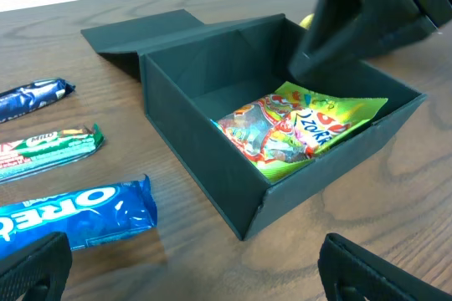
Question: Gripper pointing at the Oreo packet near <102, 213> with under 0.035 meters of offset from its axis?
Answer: No

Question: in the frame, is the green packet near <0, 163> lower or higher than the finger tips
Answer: Higher

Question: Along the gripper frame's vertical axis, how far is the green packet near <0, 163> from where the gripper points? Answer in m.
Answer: 0.04 down

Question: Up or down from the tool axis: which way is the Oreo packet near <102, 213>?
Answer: down

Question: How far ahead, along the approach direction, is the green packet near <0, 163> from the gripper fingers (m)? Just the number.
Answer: 0.14

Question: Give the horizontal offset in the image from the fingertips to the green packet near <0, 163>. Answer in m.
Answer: 0.17 left

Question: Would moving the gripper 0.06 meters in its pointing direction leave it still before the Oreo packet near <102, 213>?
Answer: Yes

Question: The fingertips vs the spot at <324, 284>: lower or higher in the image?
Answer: Higher

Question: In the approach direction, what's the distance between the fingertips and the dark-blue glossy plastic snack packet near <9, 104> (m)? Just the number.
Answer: 0.21

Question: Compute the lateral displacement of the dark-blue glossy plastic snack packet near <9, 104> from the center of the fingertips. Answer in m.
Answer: 0.20 left

